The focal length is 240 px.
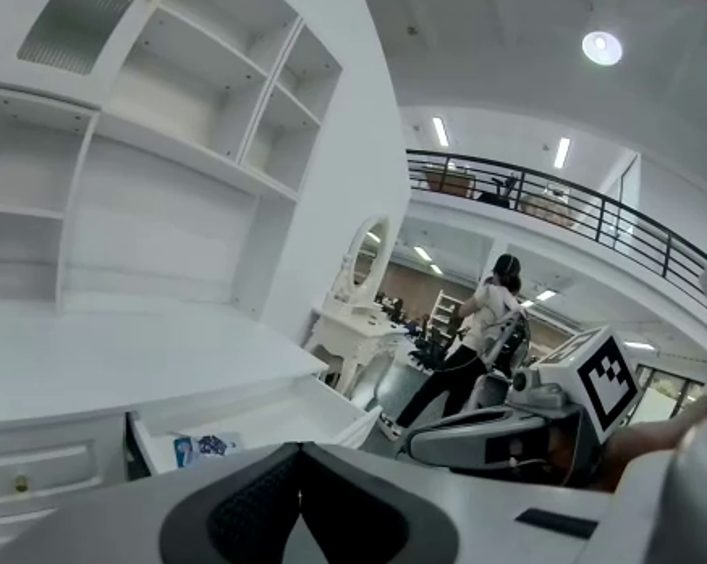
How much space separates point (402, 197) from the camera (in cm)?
239.1

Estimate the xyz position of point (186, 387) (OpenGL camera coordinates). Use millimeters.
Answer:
(-307, -193, -359)

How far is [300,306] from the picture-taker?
1.557m

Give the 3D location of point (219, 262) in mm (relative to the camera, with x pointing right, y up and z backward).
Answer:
(-563, 99, -948)

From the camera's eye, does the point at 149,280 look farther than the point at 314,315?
No

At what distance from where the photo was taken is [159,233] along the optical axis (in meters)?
0.703

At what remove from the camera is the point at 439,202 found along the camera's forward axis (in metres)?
4.300

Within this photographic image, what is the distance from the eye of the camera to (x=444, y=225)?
425.0cm

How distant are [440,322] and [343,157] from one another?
169.24 inches

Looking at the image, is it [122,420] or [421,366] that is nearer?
[122,420]

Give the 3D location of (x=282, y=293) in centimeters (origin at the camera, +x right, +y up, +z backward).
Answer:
(-40.5, -6.0, -136.6)

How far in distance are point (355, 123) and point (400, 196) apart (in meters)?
0.986

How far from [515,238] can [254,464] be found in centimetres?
456.4

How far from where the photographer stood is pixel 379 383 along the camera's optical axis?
2.330m

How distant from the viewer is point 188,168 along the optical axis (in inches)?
29.04

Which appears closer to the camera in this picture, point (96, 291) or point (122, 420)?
point (122, 420)

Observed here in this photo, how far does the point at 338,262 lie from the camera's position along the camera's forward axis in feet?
5.880

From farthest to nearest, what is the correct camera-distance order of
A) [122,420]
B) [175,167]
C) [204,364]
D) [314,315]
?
1. [314,315]
2. [175,167]
3. [204,364]
4. [122,420]

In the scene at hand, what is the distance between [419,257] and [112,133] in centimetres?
542.0

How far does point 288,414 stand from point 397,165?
6.933ft

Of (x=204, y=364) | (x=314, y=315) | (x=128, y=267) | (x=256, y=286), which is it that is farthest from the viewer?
(x=314, y=315)

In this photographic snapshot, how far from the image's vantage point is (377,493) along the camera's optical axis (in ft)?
0.180

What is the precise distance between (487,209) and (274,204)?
4.002 meters
